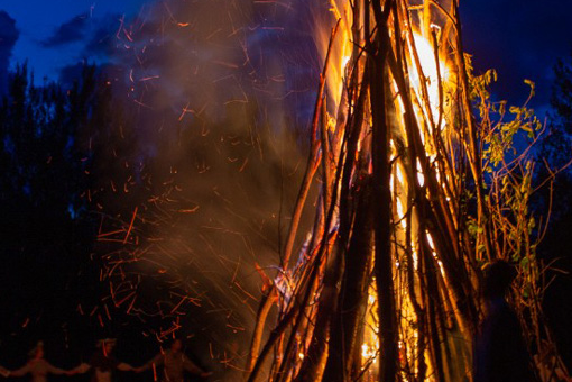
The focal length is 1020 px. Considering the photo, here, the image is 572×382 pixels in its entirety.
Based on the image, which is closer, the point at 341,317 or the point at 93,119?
the point at 341,317

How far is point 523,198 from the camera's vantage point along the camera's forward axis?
767 centimetres

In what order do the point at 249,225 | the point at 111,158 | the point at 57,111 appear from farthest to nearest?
the point at 57,111
the point at 111,158
the point at 249,225

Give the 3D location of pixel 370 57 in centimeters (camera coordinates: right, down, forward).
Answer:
(62, -97, 736)

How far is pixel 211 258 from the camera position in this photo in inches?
655

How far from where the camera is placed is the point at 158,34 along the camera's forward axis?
9.46 meters

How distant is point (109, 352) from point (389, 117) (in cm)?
1230

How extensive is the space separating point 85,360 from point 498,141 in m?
20.3

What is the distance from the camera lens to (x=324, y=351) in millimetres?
7186

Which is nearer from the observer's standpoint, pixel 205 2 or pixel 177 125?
pixel 205 2

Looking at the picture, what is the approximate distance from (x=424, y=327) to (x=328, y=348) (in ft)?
2.23

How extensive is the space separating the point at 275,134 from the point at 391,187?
11.7 meters

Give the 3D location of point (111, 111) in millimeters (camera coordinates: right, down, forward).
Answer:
(-4925, -2254, 29410)

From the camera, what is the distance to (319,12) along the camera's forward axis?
27.0ft

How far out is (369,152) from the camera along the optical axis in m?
7.42

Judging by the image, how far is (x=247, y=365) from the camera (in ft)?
26.5

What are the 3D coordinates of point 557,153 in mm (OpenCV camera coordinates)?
(8533, -1180, 31430)

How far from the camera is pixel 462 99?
7.72m

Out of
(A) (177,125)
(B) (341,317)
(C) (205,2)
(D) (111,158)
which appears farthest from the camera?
(D) (111,158)

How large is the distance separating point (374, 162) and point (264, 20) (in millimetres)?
2171

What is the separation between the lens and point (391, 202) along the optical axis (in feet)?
23.9

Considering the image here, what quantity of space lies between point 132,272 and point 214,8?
1317 centimetres

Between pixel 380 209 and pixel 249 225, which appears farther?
pixel 249 225
